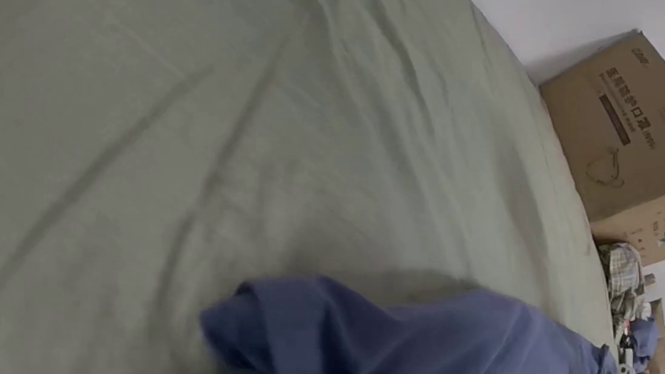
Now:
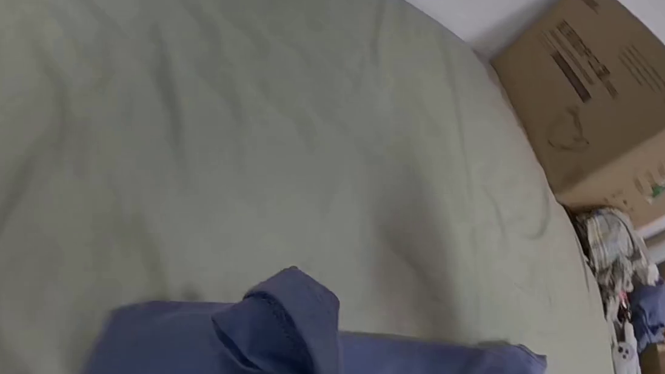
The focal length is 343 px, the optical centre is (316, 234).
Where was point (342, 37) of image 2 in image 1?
[468, 35]
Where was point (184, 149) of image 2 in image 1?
[424, 95]
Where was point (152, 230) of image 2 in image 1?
[426, 172]
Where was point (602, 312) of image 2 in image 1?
[612, 333]
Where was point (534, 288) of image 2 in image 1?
[589, 299]
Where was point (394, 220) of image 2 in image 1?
[536, 216]
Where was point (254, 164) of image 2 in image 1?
[467, 133]
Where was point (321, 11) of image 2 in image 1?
[448, 4]
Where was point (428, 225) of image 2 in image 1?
[548, 226]
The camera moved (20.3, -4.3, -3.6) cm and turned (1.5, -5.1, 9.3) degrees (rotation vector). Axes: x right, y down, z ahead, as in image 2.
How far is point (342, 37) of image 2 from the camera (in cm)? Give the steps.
Match in image 1: (468, 35)
Lens distortion: too large to triangulate
Estimated depth ≈ 51.3 cm
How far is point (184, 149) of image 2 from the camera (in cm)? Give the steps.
Match in image 1: (424, 95)
Lens distortion: too large to triangulate
Estimated depth ≈ 27.9 cm
